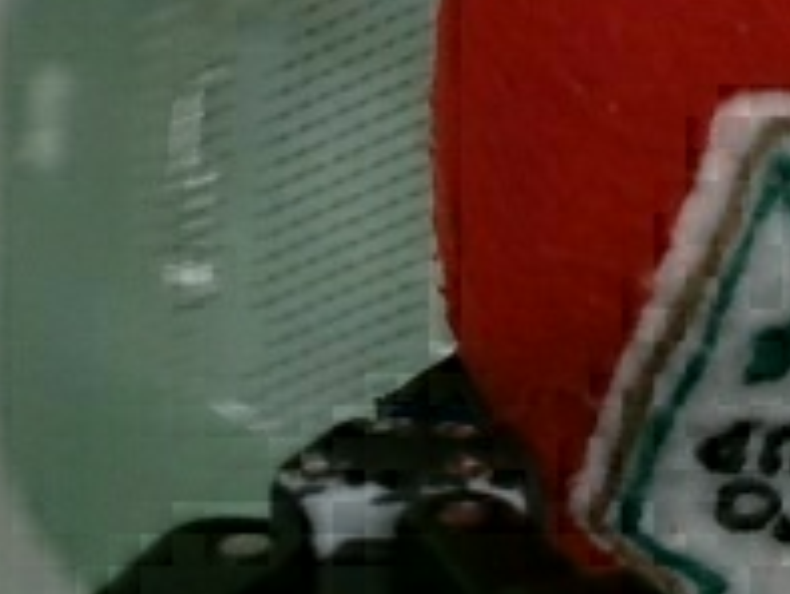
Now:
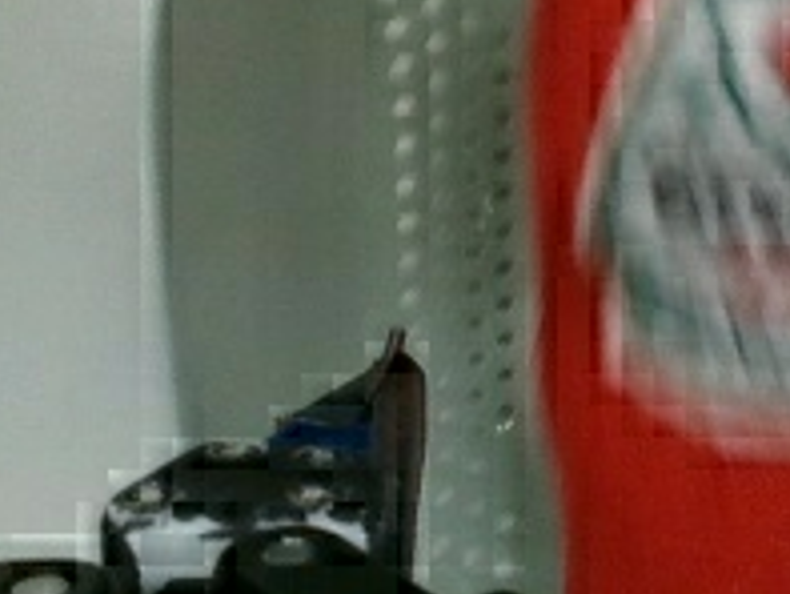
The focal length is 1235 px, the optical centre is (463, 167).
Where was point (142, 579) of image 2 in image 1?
on the gripper
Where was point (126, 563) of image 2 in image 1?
on the gripper
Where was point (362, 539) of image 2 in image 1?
on the gripper
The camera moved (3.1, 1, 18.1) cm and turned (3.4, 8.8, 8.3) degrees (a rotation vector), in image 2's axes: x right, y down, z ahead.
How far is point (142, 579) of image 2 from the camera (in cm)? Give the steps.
Match in image 1: it moves with the camera, so can't triangulate
Depth ≈ 10.6 cm
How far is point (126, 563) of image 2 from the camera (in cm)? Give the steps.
Match in image 1: it moves with the camera, so can't triangulate
Depth ≈ 10.5 cm
